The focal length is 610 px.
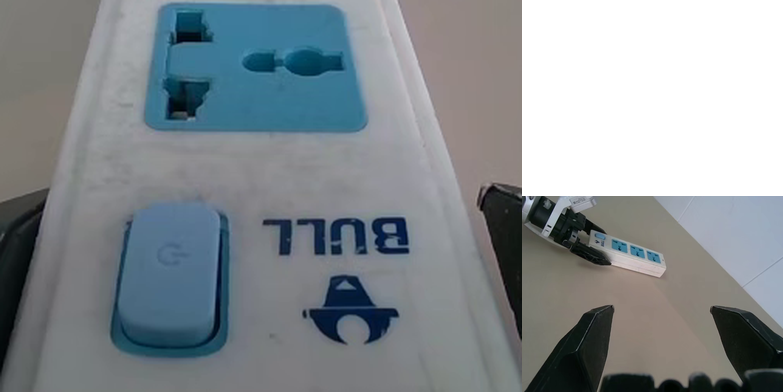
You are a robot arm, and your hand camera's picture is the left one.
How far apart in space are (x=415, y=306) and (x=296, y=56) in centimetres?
4.5

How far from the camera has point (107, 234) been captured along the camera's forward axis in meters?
0.07

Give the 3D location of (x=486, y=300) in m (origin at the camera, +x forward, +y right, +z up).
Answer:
(0.069, 0.024, -0.011)

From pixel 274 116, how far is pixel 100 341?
3.9 cm

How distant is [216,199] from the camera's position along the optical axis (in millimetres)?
75

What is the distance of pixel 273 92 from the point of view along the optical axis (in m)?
0.09

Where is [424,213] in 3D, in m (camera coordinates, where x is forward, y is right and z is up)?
(0.075, 0.020, -0.002)

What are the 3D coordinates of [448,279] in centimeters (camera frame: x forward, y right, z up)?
(7.0, 2.1, -0.9)

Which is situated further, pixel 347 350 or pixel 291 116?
pixel 291 116

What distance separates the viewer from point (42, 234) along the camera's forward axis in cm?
7.1

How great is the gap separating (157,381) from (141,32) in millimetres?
58

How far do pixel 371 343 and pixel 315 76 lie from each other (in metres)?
0.04

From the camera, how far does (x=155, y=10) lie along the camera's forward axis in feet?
0.33

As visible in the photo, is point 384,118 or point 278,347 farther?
point 384,118

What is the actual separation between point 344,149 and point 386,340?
0.03m

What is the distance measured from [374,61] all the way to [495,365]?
0.05m

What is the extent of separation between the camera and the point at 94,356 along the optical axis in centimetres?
6.3

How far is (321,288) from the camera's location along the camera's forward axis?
0.224 feet

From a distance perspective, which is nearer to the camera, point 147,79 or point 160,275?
point 160,275

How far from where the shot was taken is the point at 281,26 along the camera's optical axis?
0.10 meters

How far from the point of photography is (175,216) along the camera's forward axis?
7.0 cm
